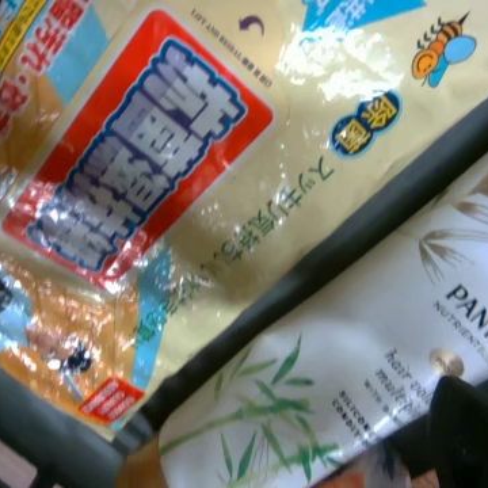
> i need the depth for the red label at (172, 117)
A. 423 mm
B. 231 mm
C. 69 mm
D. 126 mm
D.
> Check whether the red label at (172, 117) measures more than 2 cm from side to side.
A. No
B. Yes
B.
